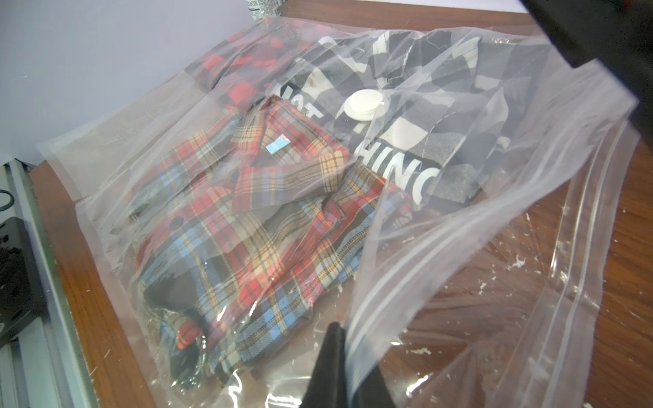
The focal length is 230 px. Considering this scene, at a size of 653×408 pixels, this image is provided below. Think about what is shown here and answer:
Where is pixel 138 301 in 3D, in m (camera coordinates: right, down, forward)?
(-0.199, 0.097, 0.239)

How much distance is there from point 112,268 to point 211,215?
13.8 cm

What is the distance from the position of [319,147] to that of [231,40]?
1.800 ft

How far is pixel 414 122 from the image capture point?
25.5 cm

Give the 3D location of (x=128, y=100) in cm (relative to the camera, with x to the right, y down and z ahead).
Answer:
(-46.2, -22.0, 52.5)

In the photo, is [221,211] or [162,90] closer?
[221,211]

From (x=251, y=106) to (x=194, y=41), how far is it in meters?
0.383

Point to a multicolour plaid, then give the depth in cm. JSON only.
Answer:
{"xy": [247, 218], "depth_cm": 24.6}

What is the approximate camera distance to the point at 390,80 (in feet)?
1.028

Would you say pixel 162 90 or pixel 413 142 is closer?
pixel 413 142

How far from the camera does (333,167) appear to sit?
9.67 inches

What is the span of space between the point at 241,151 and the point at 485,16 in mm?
431

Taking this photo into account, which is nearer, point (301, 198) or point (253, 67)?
point (301, 198)

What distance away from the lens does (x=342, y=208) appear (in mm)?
227

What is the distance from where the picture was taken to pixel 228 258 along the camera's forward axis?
23.1 cm

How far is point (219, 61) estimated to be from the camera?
55.3 centimetres

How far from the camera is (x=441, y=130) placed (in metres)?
0.240

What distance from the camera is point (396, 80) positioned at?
1.013 ft
